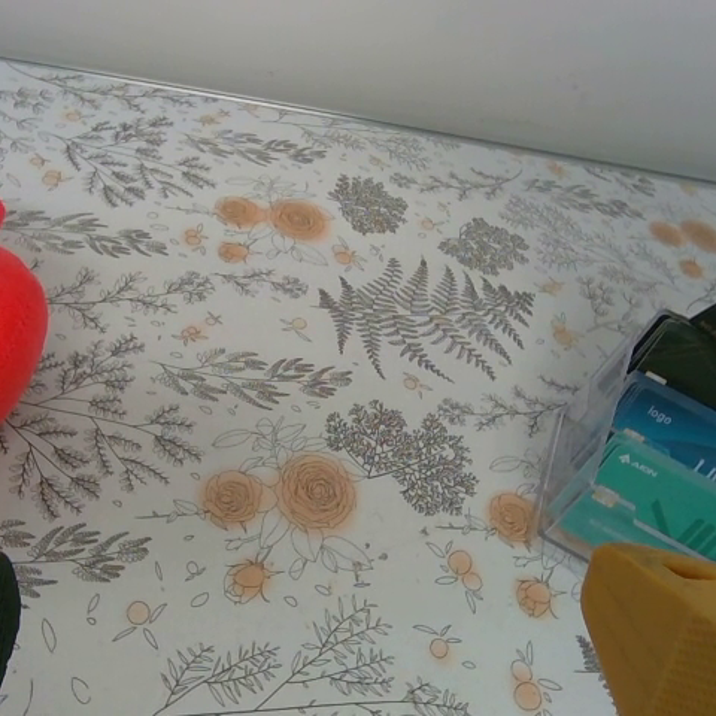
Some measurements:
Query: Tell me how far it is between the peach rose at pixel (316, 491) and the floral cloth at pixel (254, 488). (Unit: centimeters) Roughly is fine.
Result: 3cm
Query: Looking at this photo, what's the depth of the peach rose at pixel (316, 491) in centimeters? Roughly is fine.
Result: 29cm
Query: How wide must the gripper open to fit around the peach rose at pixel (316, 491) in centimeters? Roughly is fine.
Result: 4cm
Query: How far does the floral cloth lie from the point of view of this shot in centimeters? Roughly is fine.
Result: 29cm
